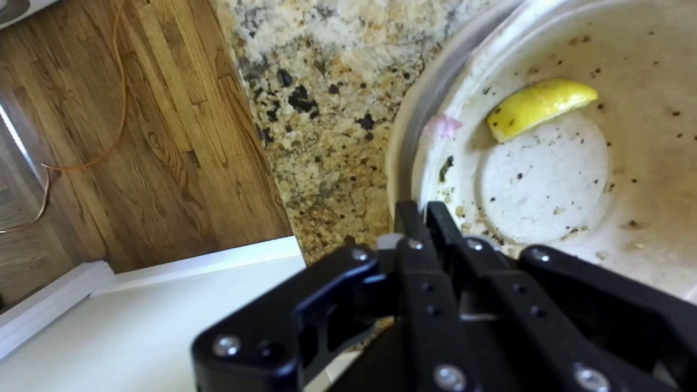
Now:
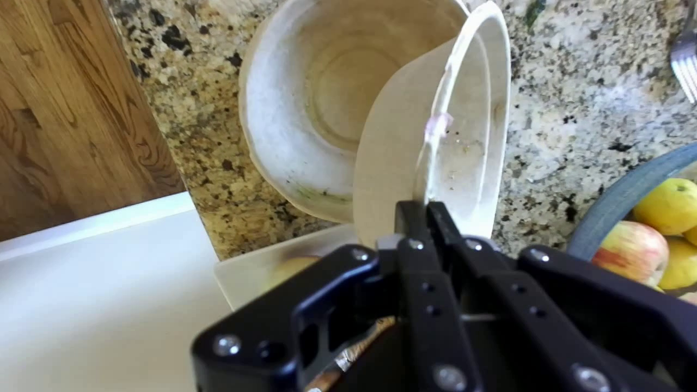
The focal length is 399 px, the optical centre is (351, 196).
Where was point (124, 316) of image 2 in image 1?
hidden
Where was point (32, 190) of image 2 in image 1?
[189, 221]
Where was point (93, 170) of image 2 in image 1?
[237, 206]
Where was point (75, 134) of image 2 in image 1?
[225, 174]
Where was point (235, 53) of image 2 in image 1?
[367, 114]
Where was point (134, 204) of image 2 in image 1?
[267, 241]
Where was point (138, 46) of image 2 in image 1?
[264, 109]
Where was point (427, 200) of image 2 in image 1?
moved
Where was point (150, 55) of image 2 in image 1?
[275, 119]
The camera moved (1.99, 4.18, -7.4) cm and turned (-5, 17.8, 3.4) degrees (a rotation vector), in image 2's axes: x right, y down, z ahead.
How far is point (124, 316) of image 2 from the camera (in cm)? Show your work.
Same point in image 1: hidden, so can't triangulate
Depth by eye: about 87.0 cm
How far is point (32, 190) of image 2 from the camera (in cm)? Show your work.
Same point in image 1: (189, 221)
Lens distortion: small
With the camera's turn undone = (189, 221) rotated by (5, -17.8, -3.4) degrees = (20, 203)
Shift in y = 203 - 190 = 13 px
Pixels from centre = 203 - 196 = 7 px
Depth = (focal length * move down - pixels from centre * move ahead) / shift = (399 * 4.18 - 7 * (-7.4)) / 13 = (1667.82 - (-51.8)) / 13 = 1719.62 / 13 = 132.3 cm
